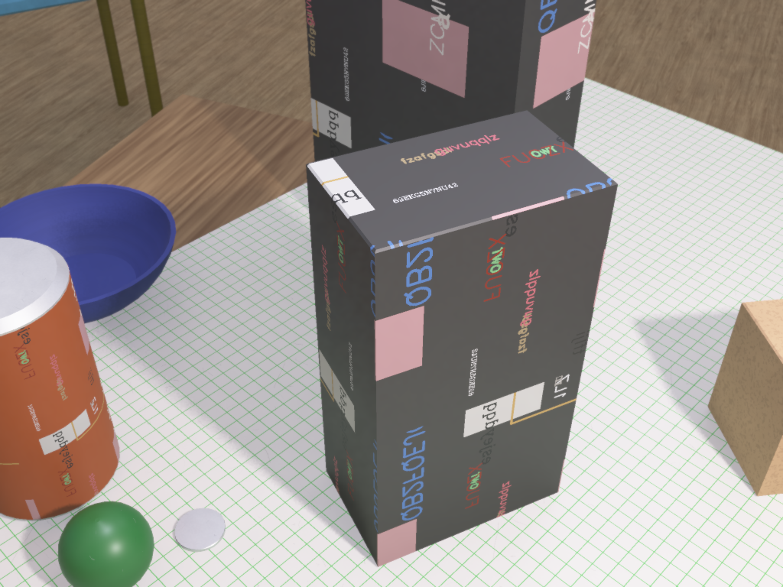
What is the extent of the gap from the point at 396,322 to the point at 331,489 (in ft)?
0.502

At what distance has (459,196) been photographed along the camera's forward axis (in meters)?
0.318

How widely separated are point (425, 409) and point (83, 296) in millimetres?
281

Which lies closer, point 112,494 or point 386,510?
point 386,510

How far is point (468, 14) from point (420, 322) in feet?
0.610

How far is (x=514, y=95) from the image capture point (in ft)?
1.439

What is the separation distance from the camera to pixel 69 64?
251.1cm

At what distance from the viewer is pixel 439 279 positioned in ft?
1.029

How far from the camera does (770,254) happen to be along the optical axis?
588 mm

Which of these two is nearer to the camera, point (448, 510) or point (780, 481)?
point (448, 510)

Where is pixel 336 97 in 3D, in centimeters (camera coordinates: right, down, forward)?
(-3.3, -11.7, 53.9)

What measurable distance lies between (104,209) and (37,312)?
9.26 inches

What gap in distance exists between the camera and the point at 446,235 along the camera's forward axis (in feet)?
0.993

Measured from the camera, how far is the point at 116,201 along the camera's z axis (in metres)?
0.580

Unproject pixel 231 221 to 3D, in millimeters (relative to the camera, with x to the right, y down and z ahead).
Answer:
(-109, -49, 617)

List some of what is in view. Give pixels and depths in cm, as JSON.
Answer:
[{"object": "box", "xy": [453, 322], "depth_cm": 33.1}, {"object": "coin", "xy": [199, 530], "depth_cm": 42.0}]

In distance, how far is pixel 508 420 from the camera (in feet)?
1.259
